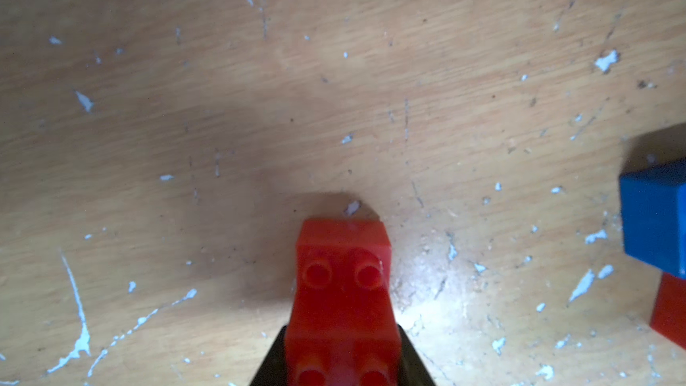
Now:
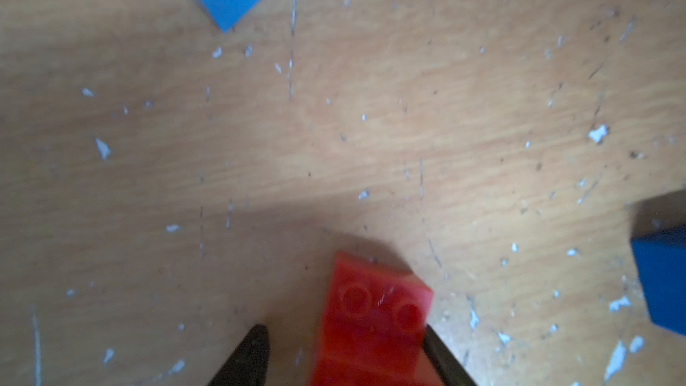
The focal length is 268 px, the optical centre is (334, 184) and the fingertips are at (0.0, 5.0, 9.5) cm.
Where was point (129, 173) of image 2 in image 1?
[116, 126]
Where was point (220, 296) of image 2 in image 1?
[219, 237]
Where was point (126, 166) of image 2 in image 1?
[111, 119]
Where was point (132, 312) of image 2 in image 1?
[144, 252]
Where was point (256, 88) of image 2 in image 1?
[228, 26]
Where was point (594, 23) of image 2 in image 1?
out of view
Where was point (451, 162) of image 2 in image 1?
[439, 101]
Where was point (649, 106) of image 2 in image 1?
[673, 25]
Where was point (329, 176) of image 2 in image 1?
[311, 121]
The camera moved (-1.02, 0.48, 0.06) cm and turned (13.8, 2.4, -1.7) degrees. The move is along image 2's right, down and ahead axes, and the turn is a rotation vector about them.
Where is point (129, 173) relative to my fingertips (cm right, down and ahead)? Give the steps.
Same point in image 1: (116, 126)
Lens distortion: small
Without the rotation = (116, 126) rotated by (-13.8, -2.4, 1.7) degrees = (104, 184)
Shift in x = 104 - 129 = -25 px
Pixels from centre = 104 - 334 = -230 px
Depth = (focal length * move right - pixels from centre * move ahead) / shift = (268 * (-1.02) - (-230) * 0.06) / (-25) = (-273.36 - (-13.8)) / (-25) = -259.56 / (-25) = 10.4 cm
Right of the camera = (x - centre x) * depth / focal length = (129 - 334) * 10.4 / 268 = -8.0 cm
Down from the camera = (y - centre y) * depth / focal length = (173 - 184) * 10.4 / 268 = -0.4 cm
Offset = (right, down, depth) - fingertips = (-8.0, -0.4, 10.4) - (0.0, 5.0, 9.5) = (-8.0, -5.4, 0.9) cm
Is that point where the fingertips would close? no
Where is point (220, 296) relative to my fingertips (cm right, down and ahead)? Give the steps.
Same point in image 1: (219, 237)
Lens distortion: small
Without the rotation = (219, 237) rotated by (-13.8, -2.4, 1.7) degrees = (193, 307)
Shift in x = 193 - 220 = -27 px
Pixels from centre = 193 - 334 = -141 px
Depth = (focal length * move right - pixels from centre * move ahead) / shift = (268 * (-1.02) - (-141) * 0.06) / (-27) = (-273.36 - (-8.46)) / (-27) = -264.9 / (-27) = 9.8 cm
Right of the camera: about -4.2 cm
Down from the camera: about 3.9 cm
Offset = (right, down, depth) - fingertips = (-4.2, 3.9, 9.8) - (0.0, 5.0, 9.5) = (-4.2, -1.1, 0.3) cm
Is that point where the fingertips would close? maybe
